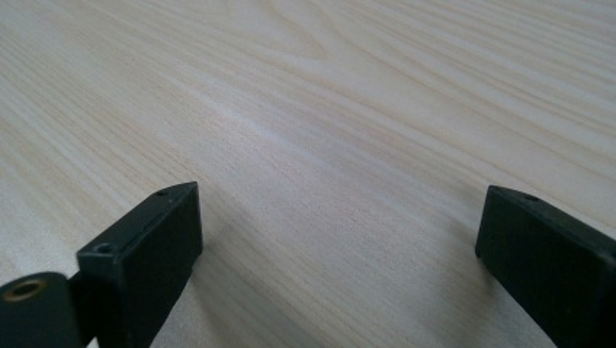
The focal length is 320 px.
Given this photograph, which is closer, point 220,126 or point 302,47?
point 220,126

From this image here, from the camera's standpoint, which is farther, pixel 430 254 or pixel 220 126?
pixel 220 126

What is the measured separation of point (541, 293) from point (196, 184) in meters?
0.084

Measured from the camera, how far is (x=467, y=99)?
12.9 centimetres

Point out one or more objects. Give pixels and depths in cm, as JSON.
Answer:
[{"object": "tabletop", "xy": [327, 87], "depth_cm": 13.2}]

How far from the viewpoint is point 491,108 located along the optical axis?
12.7cm

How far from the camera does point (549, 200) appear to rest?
0.353ft

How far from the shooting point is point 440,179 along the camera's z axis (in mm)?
111

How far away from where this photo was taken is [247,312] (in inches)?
3.56

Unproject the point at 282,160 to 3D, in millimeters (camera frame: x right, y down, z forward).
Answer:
(-9, -5, 115)

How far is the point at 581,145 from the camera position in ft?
0.388

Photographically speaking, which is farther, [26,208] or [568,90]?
[568,90]

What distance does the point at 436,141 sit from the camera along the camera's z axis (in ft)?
0.390

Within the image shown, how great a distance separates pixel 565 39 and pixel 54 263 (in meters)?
0.224

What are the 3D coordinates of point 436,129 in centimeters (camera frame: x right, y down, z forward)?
(5.0, -1.7, 12.2)

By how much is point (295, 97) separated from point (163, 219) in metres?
0.079

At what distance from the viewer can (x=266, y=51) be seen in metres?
0.142

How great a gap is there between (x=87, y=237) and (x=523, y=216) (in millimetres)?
124
